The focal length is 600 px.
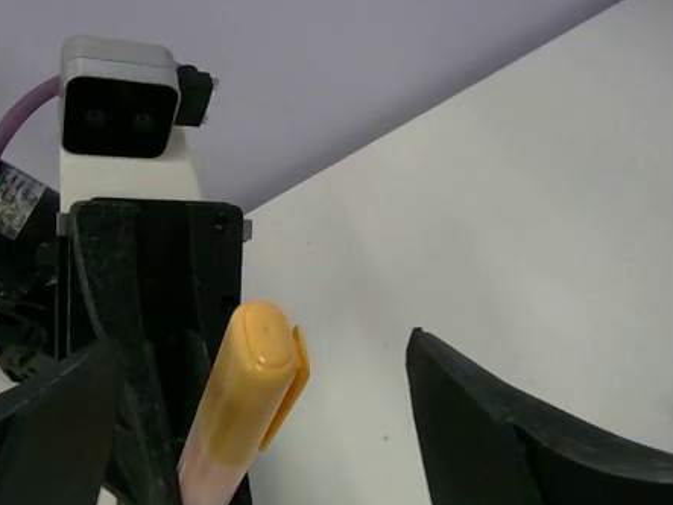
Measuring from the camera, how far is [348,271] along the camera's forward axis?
22.83 inches

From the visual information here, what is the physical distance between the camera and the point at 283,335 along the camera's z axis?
0.437ft

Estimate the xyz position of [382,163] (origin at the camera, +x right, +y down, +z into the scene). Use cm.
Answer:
(4.8, -9.6, 66.3)

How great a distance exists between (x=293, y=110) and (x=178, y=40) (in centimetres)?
14.6

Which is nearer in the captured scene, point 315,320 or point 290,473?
point 290,473

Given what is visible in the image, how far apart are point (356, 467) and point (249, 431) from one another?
0.327 meters

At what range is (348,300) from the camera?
55.7 centimetres

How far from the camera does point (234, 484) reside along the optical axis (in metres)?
0.165

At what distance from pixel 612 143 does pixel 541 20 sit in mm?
199

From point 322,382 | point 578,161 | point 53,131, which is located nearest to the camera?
point 322,382

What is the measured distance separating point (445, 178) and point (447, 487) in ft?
1.685

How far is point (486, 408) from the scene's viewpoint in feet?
0.313

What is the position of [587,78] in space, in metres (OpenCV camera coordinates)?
(0.247, -0.172, 0.619)

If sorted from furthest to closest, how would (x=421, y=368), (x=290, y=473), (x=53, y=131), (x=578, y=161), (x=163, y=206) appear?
(x=53, y=131) > (x=578, y=161) > (x=290, y=473) > (x=163, y=206) > (x=421, y=368)

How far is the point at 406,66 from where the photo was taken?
26.34 inches

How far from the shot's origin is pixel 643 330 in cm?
43.3

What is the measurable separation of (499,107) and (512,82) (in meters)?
0.038

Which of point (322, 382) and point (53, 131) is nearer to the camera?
point (322, 382)

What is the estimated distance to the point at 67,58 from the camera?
0.212 meters

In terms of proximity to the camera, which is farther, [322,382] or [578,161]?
[578,161]

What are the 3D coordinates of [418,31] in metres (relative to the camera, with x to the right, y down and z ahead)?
(0.085, -0.232, 0.645)

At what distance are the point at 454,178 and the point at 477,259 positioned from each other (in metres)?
0.107

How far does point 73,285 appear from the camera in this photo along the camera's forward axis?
220 millimetres
